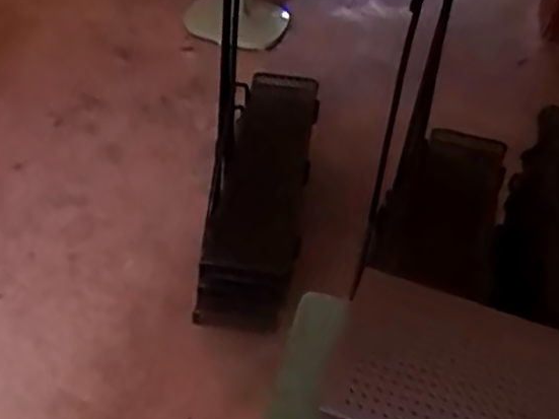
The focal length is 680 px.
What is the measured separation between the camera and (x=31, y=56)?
1704 mm

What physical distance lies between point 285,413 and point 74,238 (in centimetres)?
93.9

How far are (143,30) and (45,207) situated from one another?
0.635 m

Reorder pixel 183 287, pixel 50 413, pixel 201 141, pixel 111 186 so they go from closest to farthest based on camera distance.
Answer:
pixel 50 413
pixel 183 287
pixel 111 186
pixel 201 141

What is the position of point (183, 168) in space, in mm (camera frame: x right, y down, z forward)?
(-220, -93, 1554)

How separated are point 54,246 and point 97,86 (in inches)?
20.75

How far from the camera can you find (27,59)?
1689mm

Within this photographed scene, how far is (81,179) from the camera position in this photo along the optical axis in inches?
56.29

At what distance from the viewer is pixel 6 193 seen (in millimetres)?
1377

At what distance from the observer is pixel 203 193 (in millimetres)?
1508

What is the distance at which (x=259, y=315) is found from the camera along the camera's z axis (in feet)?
3.623

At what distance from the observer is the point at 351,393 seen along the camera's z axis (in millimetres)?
473

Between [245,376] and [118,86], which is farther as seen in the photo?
[118,86]

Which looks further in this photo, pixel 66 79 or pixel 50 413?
pixel 66 79

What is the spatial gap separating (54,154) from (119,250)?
0.974 feet

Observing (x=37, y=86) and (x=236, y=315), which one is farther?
(x=37, y=86)

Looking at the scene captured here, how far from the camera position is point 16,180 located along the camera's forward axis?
140.0cm

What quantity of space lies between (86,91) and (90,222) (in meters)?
0.461

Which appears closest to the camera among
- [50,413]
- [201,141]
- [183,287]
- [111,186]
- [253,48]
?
[50,413]

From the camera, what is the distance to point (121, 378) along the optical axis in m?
1.130

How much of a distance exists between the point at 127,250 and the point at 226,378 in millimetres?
346

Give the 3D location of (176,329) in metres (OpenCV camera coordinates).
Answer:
(-0.183, 0.211, 1.203)

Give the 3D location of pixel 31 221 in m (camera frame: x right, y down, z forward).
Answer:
(-0.488, 0.024, 1.331)
